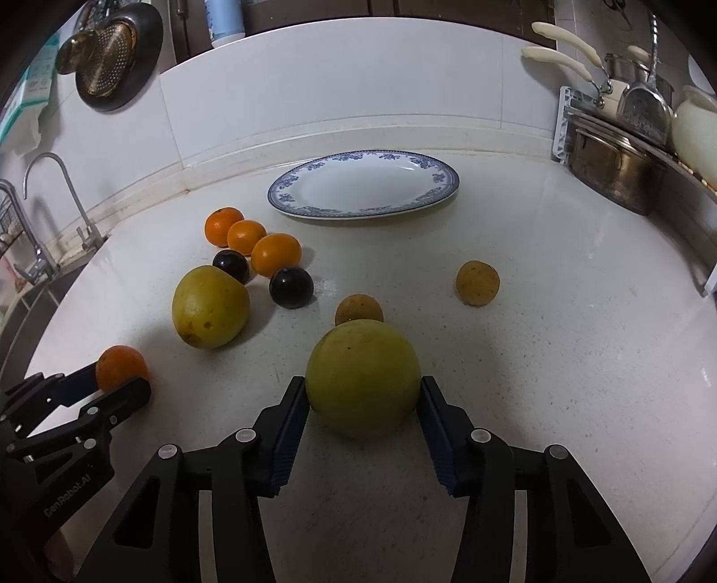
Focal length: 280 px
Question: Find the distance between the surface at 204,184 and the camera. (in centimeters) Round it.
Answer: Somewhere near 40 cm.

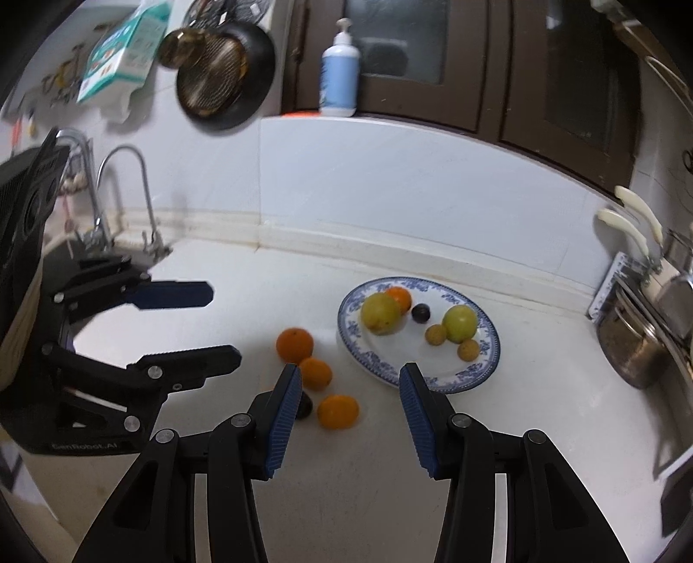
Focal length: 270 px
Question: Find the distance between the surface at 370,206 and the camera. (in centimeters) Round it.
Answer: Somewhere near 42 cm.

